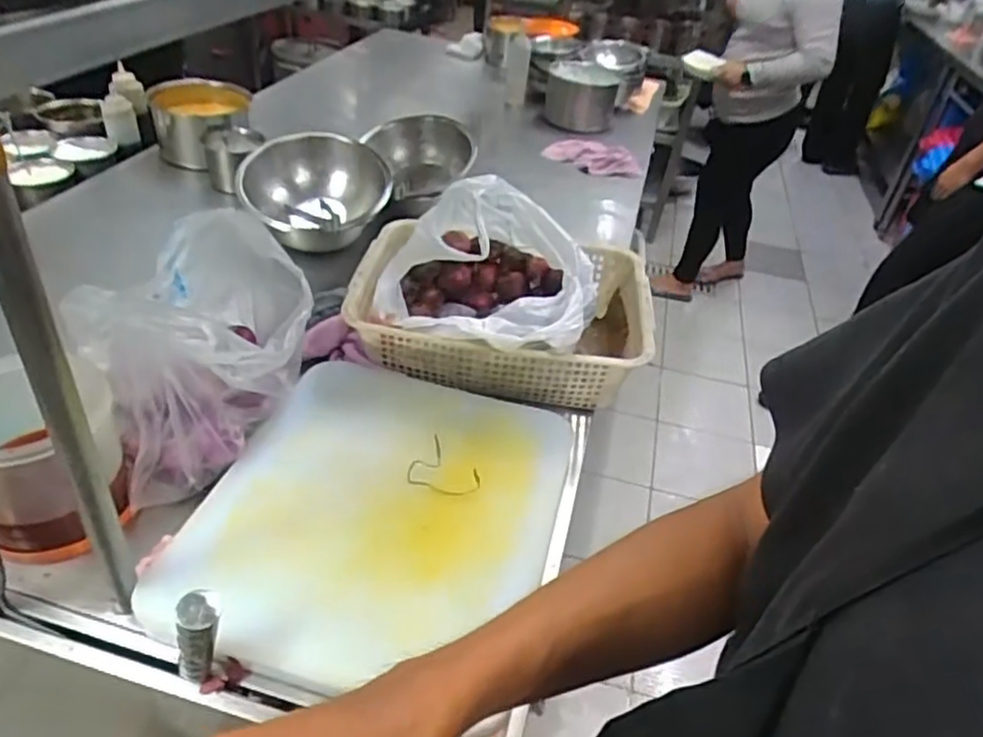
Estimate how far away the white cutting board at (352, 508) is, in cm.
71.1
